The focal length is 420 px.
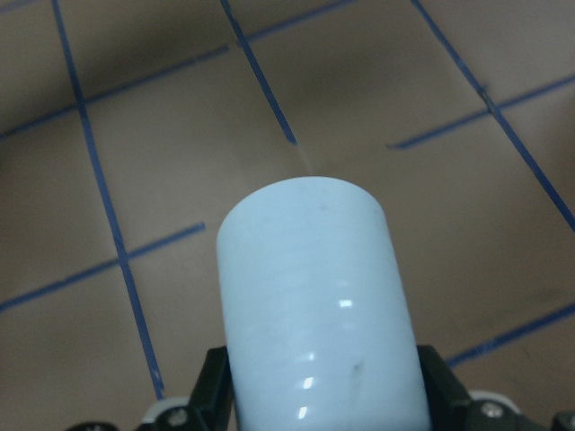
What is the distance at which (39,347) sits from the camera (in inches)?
18.22

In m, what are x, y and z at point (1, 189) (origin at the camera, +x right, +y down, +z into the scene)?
(-0.371, -0.033, 0.535)

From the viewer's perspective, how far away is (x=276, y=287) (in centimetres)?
12.4

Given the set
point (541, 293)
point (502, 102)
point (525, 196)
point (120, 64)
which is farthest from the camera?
point (120, 64)

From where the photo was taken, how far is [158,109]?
21.82 inches

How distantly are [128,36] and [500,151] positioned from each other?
52.7 centimetres

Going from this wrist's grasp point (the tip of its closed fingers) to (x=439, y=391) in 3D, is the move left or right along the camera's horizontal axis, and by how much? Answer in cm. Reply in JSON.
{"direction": "right", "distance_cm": 3.2}

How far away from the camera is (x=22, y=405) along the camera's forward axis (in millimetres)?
444

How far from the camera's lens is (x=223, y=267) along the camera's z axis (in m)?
0.15

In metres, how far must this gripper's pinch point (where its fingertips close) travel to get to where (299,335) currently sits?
0.05

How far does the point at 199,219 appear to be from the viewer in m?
0.50

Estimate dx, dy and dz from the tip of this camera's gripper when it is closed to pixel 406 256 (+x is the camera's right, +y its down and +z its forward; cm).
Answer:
(11.7, -1.3, 29.9)

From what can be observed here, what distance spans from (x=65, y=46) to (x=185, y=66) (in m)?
0.19

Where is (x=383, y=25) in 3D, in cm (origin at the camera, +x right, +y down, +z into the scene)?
(12.7, -25.8, 56.6)

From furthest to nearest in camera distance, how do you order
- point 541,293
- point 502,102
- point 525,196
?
point 502,102, point 525,196, point 541,293

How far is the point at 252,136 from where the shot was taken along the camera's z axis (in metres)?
0.53

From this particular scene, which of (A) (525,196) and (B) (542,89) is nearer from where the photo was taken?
(A) (525,196)

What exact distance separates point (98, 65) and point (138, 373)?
0.42m

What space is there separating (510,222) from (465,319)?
121mm

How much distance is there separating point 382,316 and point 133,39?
1.996ft

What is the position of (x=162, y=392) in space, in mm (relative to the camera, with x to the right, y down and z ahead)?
(-133, 185, 436)

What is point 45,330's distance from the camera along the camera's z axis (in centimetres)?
46.9

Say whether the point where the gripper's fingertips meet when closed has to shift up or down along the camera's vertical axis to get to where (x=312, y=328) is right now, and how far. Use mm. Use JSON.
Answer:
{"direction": "up", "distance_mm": 26}

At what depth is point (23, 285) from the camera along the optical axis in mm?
489

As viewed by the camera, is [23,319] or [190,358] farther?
[23,319]

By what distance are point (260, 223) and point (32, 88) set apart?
60.0 cm
